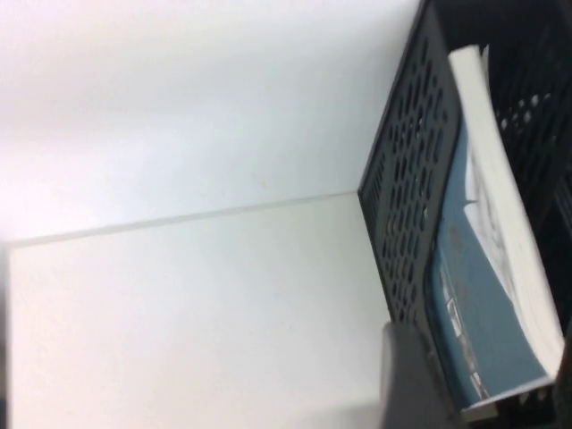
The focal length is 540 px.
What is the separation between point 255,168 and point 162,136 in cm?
10.2

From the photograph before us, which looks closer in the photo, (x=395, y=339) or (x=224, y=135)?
(x=395, y=339)

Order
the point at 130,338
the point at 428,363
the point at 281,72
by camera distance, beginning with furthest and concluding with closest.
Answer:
1. the point at 130,338
2. the point at 281,72
3. the point at 428,363

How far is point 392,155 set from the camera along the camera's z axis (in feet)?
1.519

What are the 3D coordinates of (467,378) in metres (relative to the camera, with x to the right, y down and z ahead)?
(0.130, 0.110, 0.382)

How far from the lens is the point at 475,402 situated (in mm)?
374

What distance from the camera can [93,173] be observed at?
46.0 centimetres

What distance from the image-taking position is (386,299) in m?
0.570

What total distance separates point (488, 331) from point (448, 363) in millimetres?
93

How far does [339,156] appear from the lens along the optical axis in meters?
0.512

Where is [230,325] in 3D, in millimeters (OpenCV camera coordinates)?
(-54, 107, 555)

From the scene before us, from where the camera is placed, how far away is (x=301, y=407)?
52.2cm

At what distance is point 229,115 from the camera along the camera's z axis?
1.387 feet

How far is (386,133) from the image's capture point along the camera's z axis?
1.546 ft

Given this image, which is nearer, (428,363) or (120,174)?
(428,363)

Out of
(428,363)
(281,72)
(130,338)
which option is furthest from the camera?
(130,338)

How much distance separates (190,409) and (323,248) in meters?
0.216

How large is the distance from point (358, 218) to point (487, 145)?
0.323 m

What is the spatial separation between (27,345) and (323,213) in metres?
0.336

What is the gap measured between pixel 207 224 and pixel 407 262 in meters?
0.234

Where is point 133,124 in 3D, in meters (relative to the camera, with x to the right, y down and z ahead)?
(-0.113, -0.074, 0.411)

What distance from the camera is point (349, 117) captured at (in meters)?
0.454
